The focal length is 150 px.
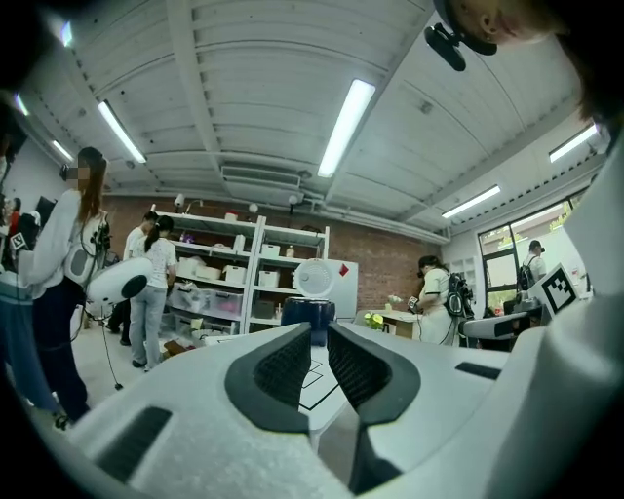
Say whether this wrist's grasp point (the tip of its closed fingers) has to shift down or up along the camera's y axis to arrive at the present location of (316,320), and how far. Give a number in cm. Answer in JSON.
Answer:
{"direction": "down", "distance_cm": 26.4}

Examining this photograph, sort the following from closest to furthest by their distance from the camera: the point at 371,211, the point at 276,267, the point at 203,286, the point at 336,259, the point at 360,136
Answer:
1. the point at 360,136
2. the point at 203,286
3. the point at 276,267
4. the point at 336,259
5. the point at 371,211

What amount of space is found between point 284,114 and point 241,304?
232.8 cm

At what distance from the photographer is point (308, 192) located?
8.160ft

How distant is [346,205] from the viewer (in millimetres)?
3106

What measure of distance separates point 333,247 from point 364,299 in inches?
47.51

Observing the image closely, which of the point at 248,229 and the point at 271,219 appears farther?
the point at 271,219

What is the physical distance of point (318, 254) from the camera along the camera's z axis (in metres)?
2.654

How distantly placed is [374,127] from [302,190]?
148.8cm

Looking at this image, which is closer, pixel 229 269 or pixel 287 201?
pixel 229 269

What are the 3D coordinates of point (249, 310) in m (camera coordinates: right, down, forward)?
(-0.860, 0.765, 1.686)

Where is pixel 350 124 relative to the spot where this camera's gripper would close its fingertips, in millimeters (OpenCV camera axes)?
(293, -1200, 975)

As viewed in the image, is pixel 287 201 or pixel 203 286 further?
pixel 287 201

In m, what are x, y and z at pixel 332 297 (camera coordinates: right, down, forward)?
(0.217, 0.669, 1.992)

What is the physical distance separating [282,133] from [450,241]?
4.893 meters

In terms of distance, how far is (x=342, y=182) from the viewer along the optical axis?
2433 millimetres

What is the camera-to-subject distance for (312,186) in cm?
259.1

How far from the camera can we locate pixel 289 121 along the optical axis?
1391 millimetres

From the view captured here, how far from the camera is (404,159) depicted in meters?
1.725

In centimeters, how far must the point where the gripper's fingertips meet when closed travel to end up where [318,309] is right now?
57.7

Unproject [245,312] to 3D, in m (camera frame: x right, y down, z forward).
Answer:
(-0.902, 0.783, 1.656)

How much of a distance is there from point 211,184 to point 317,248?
2.568 meters

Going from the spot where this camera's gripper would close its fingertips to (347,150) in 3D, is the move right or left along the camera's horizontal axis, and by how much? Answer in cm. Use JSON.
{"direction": "right", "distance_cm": 37.6}

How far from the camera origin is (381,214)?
334.8 centimetres

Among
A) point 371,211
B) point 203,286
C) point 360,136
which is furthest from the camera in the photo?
point 371,211

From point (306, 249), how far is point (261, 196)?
49.65 inches

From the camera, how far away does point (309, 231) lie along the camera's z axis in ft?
7.167
